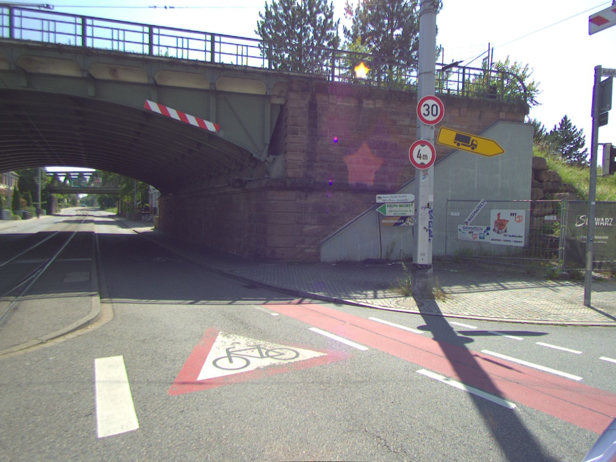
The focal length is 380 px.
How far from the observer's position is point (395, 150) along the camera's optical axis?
42.1 feet

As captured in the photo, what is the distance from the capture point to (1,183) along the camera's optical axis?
198 feet

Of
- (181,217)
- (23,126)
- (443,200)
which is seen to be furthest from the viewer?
(181,217)

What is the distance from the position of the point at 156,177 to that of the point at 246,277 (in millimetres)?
20452

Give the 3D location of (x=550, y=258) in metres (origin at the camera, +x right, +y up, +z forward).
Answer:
(7.51, -0.81, 11.57)

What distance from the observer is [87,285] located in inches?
307

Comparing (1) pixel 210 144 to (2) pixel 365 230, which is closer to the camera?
(2) pixel 365 230

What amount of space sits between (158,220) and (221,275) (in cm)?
2456

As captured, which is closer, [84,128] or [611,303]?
[611,303]

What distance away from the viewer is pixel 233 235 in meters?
15.6

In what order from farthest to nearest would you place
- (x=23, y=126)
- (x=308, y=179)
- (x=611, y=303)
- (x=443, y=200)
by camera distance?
(x=23, y=126) > (x=443, y=200) > (x=308, y=179) > (x=611, y=303)

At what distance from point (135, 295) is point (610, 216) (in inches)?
457

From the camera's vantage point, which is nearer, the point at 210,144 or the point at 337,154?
the point at 337,154

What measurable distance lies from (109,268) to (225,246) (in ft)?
19.4

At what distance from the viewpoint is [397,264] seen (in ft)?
38.8

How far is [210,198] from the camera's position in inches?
730

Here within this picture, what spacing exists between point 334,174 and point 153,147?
379 inches

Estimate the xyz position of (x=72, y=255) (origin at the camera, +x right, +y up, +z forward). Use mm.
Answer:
(-8179, -803, 13663)

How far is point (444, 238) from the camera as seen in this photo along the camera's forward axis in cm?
1313

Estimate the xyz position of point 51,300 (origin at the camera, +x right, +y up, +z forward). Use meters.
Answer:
(-4.14, -1.08, 6.35)

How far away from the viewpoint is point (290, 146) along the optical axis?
12176 mm

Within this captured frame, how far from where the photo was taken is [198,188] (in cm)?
2102

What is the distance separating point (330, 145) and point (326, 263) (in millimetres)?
3714
